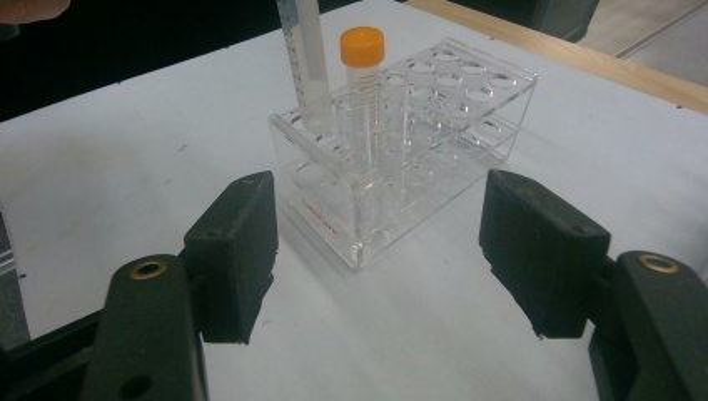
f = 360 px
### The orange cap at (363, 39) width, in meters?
0.019 meters

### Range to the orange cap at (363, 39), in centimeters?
16.4 centimeters

